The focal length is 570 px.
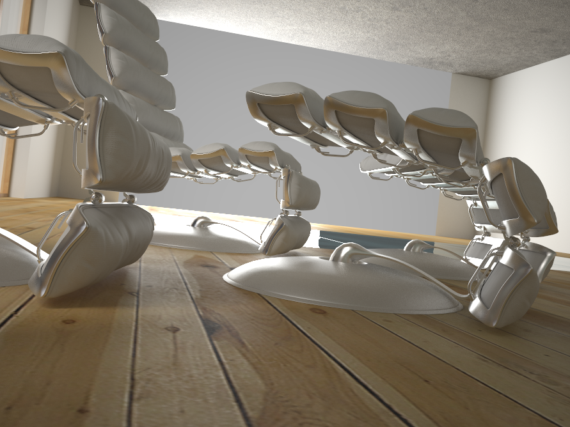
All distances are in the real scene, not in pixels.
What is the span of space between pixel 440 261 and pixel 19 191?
4.28 metres

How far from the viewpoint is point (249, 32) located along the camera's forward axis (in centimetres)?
748

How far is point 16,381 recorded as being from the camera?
0.49 meters

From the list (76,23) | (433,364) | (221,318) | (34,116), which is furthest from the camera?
(76,23)

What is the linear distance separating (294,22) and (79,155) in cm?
318

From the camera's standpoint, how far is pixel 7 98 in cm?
90

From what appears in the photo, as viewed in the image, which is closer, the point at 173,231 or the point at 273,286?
the point at 273,286

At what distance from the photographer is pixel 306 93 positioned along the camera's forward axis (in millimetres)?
1096

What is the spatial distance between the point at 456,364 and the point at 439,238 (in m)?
6.53

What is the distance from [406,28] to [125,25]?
208 inches

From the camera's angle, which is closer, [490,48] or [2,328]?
[2,328]

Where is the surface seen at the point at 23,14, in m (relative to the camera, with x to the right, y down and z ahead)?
(-2.28, -1.74, 4.89)

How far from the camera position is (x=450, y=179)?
142 centimetres

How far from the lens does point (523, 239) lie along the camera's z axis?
2.02 m

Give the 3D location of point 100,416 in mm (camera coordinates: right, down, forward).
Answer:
(-142, 155, 439)

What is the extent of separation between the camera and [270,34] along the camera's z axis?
7493mm

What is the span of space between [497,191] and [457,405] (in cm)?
54

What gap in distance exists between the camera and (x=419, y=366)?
27.4 inches

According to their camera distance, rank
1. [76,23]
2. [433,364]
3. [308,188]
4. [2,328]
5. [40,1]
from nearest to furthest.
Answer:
1. [2,328]
2. [433,364]
3. [308,188]
4. [40,1]
5. [76,23]

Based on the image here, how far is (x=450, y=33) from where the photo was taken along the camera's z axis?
6.69 metres

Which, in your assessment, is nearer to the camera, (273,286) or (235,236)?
(273,286)

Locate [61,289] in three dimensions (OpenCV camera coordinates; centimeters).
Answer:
(-31, 11, 80)

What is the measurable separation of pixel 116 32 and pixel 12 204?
2.21m
